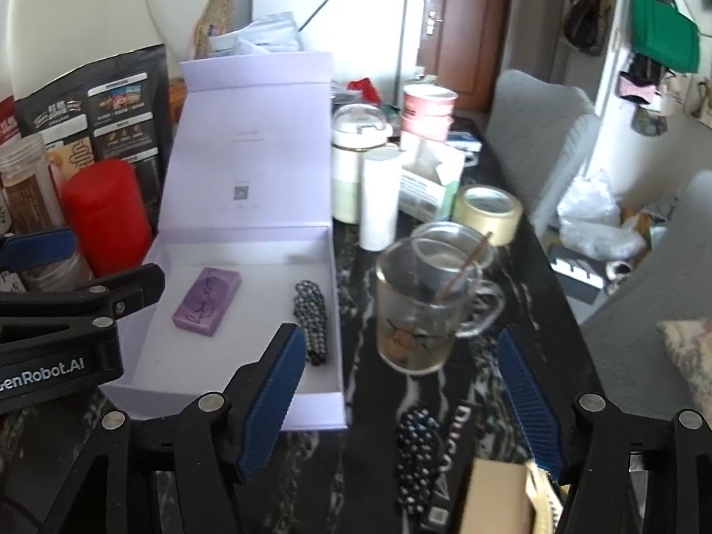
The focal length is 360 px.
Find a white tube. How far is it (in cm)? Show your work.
Pixel: (381, 173)
Edge pixels: (361, 197), (398, 198)
Span in pixels = √((398 - 361)² + (198 - 197)²) = 37 px
Physical span ≈ 4.7 cm
Distance = focal length × physical span / span in pixels = 360 × 4.7 / 37 = 45.7 cm
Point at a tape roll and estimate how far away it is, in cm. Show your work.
Pixel: (502, 217)
Edge pixels: (455, 201), (517, 225)
Span in pixels = √((517 - 455)² + (225 - 201)²) = 66 px
Physical span ≈ 9.7 cm
Distance = focal length × physical span / span in pixels = 360 × 9.7 / 66 = 52.9 cm
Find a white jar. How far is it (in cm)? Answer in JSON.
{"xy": [362, 127], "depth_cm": 44.5}
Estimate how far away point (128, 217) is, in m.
0.320
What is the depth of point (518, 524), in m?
0.183
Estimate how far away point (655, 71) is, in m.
1.407
